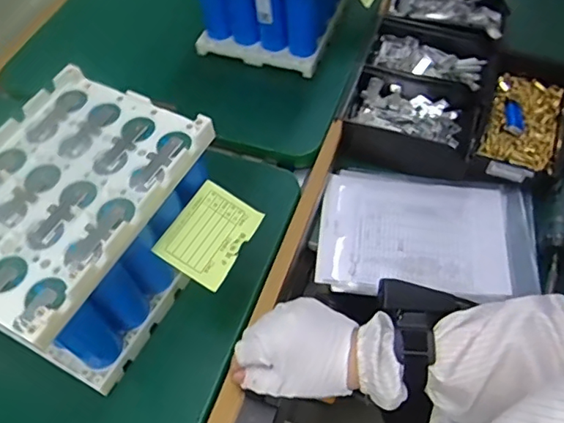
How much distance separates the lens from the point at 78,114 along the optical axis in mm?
524

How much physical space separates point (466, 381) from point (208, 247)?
0.841ft

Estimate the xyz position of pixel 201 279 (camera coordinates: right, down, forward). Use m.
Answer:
(-0.074, 0.063, 0.494)

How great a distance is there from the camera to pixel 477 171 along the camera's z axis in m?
0.648

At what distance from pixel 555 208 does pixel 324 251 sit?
271 mm

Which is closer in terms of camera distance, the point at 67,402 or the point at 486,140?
the point at 67,402

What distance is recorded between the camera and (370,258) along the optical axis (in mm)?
621

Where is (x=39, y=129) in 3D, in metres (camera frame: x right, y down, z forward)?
(-0.235, -0.080, 0.523)

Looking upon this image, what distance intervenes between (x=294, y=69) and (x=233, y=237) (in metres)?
0.316

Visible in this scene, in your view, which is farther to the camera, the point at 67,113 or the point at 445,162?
the point at 445,162

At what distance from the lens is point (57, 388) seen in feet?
1.777

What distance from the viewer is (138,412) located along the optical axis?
51.9 cm

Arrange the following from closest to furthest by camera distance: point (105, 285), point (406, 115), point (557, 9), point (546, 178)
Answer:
point (105, 285) < point (546, 178) < point (406, 115) < point (557, 9)

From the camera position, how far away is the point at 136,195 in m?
0.468

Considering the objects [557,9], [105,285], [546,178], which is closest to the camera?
[105,285]

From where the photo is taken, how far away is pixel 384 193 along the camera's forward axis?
0.671m

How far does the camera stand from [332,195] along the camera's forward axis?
67.1 centimetres

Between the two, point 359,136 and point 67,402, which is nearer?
point 67,402

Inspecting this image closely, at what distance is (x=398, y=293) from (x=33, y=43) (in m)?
0.943

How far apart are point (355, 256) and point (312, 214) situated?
0.078 m

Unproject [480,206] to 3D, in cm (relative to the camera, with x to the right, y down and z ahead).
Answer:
(24.6, -0.6, 65.1)

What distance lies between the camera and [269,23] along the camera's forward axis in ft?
2.295

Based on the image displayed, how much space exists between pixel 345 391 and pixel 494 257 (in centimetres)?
24.9
